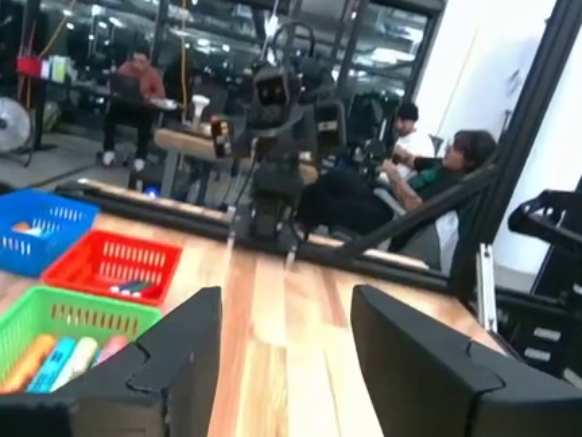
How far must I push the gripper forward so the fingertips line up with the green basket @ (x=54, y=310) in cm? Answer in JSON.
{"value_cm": 23.2}
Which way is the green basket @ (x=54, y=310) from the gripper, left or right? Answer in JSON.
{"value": "left"}
